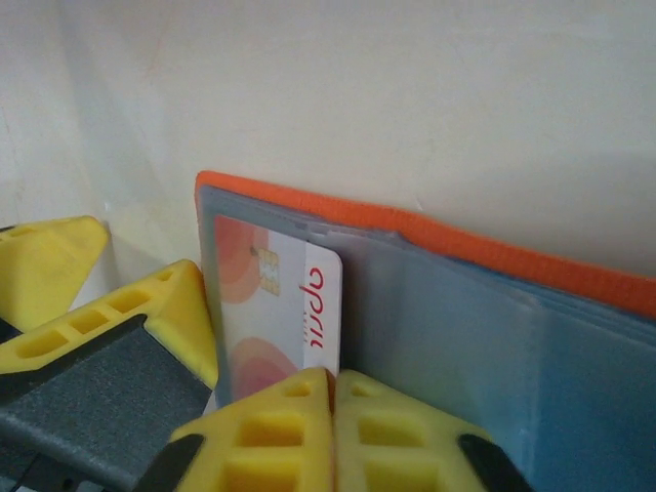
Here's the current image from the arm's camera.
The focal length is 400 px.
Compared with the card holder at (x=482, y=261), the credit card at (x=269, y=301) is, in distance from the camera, farther.
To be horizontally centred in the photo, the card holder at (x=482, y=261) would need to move left.
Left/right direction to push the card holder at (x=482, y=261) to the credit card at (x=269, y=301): left.
